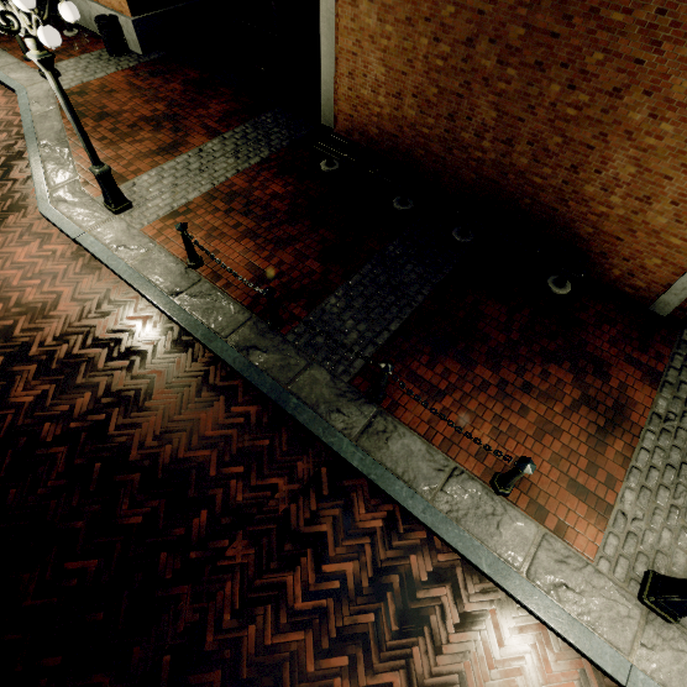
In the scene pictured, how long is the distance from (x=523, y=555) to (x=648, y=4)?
6.76m

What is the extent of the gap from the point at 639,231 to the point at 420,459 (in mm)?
5127

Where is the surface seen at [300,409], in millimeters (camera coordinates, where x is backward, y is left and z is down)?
(-5583, 594, 923)

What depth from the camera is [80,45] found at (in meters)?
11.8

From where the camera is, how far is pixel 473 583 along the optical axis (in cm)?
463

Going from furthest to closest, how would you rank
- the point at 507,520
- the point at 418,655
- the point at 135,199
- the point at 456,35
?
the point at 135,199, the point at 456,35, the point at 507,520, the point at 418,655

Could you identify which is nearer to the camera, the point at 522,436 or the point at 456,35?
the point at 522,436

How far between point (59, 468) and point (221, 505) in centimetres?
217

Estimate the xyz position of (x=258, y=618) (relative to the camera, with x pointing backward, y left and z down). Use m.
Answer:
(-4.40, 0.92, 2.99)

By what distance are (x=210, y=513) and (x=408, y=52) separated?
7.89 meters

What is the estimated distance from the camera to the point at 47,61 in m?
5.65

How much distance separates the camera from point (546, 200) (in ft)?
22.6

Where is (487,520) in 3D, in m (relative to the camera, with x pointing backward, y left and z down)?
(-4.87, -1.77, 2.18)

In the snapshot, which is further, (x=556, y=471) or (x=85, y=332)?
(x=85, y=332)

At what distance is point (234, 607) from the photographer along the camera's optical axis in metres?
4.44

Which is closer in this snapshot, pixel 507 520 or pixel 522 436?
pixel 507 520

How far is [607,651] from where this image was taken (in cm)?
418

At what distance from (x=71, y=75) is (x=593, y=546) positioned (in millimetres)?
15299

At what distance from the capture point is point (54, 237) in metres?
7.48

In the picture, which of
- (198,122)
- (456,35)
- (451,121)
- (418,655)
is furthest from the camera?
(198,122)

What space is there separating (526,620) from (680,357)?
15.9 feet

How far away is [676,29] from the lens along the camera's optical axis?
4.57m

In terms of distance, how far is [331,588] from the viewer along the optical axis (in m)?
4.56
